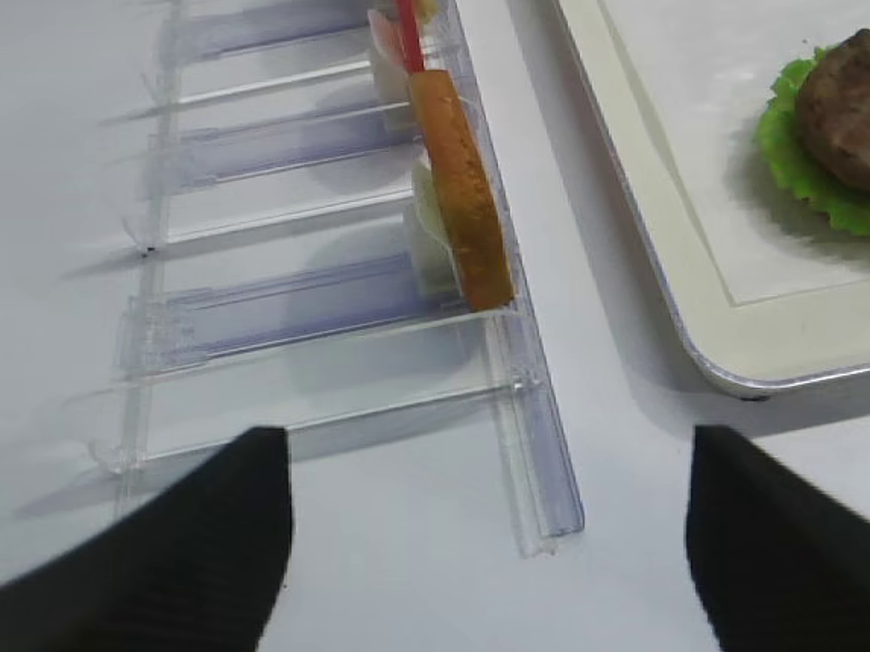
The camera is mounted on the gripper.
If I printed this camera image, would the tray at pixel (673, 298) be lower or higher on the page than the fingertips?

higher

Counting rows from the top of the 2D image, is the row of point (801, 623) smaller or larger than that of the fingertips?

larger

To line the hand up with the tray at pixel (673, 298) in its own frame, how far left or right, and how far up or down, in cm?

8.3 to the right; 4.6 down

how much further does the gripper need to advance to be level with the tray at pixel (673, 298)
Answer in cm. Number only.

20.2

